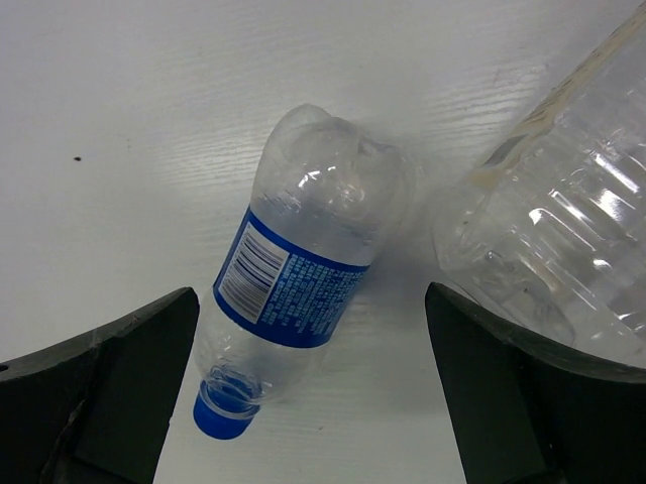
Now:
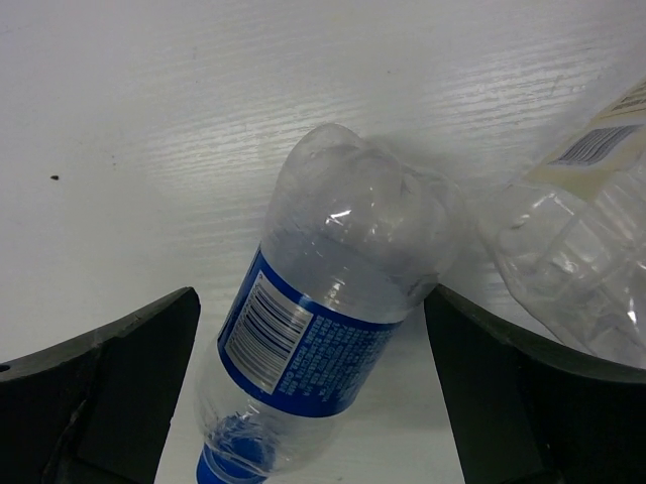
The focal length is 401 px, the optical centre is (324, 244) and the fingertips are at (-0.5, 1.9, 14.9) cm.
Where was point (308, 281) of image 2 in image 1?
[286, 226]
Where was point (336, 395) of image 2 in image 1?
[310, 328]
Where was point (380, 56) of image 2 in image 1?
[354, 54]
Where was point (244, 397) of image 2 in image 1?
[234, 328]
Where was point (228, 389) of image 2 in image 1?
[222, 324]
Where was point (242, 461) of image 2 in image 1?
[234, 391]
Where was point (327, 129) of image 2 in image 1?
[304, 108]
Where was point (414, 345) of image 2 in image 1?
[383, 302]
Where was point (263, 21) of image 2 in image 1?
[258, 25]
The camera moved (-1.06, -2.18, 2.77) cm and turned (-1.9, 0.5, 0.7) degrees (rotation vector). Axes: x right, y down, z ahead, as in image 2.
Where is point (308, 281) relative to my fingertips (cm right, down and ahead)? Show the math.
In image 1: (286, 226)
Lens distortion: small
With the camera's turn undone = (286, 226) rotated by (1.9, -0.5, -0.7) degrees = (282, 213)
Disparity in y = 213 − 281 = -68 px
Pixels from centre = 213 − 244 = -31 px
Depth = (focal length × move down − pixels from centre × move ahead) ÷ disparity = (401 × (-2.18) − (-31) × 2.77) ÷ (-68) = (-874.18 − (-85.87)) ÷ (-68) = -788.31 ÷ (-68) = 11.6 cm
Right of the camera = (x − centre x) × depth ÷ focal length = (308 − 324) × 11.6 ÷ 401 = -0.5 cm
Down from the camera = (y − centre y) × depth ÷ focal length = (281 − 244) × 11.6 ÷ 401 = 1.1 cm
From the fingertips = (right, down, depth) − fingertips = (-0.5, 1.1, 11.6) − (-0.5, 1.9, 14.9) = (0.0, -0.8, -3.3) cm
Is that point where the fingertips would close? no
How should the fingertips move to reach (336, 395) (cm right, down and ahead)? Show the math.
In image 1: (310, 328)
Lens distortion: small
With the camera's turn undone = (310, 328) rotated by (1.9, -0.5, -0.7) degrees = (308, 314)
Disparity in y = 314 − 395 = -81 px
Pixels from centre = 314 − 244 = 70 px
Depth = (focal length × move down − pixels from centre × move ahead) ÷ disparity = (401 × (-2.18) − 70 × 2.77) ÷ (-81) = (-874.18 − 193.9) ÷ (-81) = -1068.08 ÷ (-81) = 13.2 cm
Right of the camera = (x − centre x) × depth ÷ focal length = (336 − 324) × 13.2 ÷ 401 = 0.4 cm
Down from the camera = (y − centre y) × depth ÷ focal length = (395 − 244) × 13.2 ÷ 401 = 5.0 cm
From the fingertips = (right, down, depth) − fingertips = (0.4, 5.0, 13.2) − (-0.5, 1.9, 14.9) = (0.9, 3.1, -1.7) cm
Is that point where the fingertips would close? maybe
